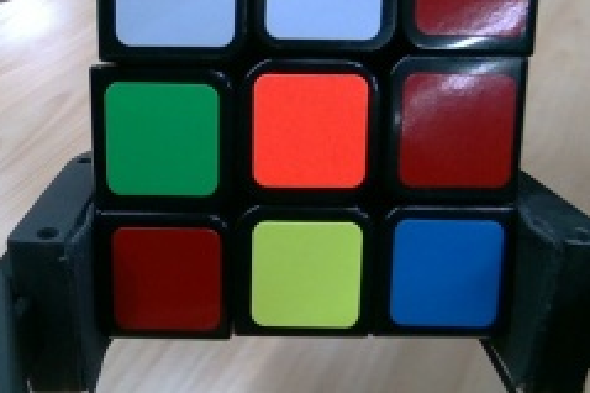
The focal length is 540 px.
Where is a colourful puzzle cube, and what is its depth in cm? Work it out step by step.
Position in the image: (312, 119)
Opposite edges: (91, 118), (521, 125)
Apparent size = sqrt((521 - 91)^2 + (125 - 118)^2) = 430 px
Real size: about 6.2 cm
Distance = focal length * real size / apparent size = 540 * 6.2 / 430 = 7.8 cm
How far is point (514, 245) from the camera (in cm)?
7.9
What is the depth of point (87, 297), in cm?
7.8
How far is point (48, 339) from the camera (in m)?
0.075
